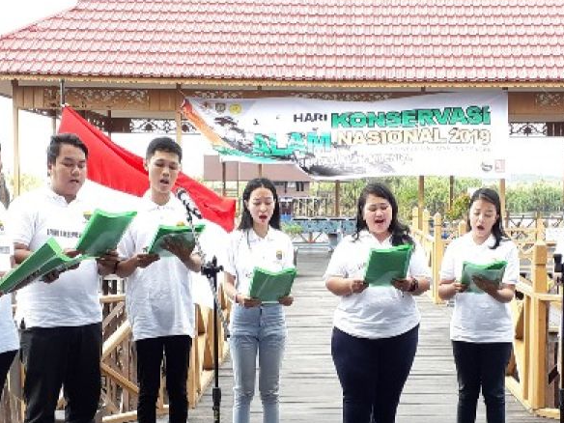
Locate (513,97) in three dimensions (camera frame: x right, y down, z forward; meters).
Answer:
(3.04, -1.51, 12.11)

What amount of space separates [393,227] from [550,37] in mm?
8724

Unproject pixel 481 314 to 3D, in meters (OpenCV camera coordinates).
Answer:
(1.05, 0.54, 4.80)

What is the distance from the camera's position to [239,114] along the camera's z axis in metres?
12.0

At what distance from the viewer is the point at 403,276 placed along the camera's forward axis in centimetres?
450

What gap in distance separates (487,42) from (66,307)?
9368 mm

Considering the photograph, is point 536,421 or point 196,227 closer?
point 196,227

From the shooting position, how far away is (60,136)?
4401 millimetres

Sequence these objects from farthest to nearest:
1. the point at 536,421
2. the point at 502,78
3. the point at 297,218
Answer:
the point at 297,218
the point at 502,78
the point at 536,421

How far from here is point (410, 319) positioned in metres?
4.80

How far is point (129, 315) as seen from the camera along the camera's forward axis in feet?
15.3

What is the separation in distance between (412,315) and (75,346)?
1708 mm

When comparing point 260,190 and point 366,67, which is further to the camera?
point 366,67

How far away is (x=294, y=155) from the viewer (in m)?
12.0

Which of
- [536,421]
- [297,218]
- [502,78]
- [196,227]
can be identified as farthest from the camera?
[297,218]

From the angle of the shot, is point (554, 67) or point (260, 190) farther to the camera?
point (554, 67)

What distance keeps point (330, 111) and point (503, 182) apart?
2.70 m

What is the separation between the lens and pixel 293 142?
39.3ft

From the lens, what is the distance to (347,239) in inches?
192

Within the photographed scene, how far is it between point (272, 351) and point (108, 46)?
26.8ft

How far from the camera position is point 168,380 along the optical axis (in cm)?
468

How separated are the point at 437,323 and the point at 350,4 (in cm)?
542

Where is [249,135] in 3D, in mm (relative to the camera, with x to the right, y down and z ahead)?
(-408, -968, 12023)
